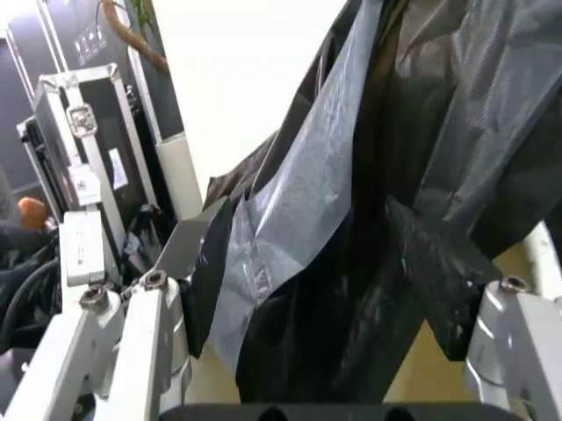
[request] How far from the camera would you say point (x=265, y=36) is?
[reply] The estimated depth of point (x=265, y=36) from the camera is 548 mm.
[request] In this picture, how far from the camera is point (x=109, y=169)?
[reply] Point (x=109, y=169) appears at a camera distance of 1062 mm.
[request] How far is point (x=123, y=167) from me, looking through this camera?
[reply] Point (x=123, y=167) lies at roughly 1085 mm from the camera.
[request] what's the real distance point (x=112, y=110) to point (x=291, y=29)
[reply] The estimated distance from point (x=291, y=29) to point (x=112, y=110) is 875 mm.
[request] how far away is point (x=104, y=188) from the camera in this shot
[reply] The range from the camera to point (x=104, y=188) is 1040 mm.
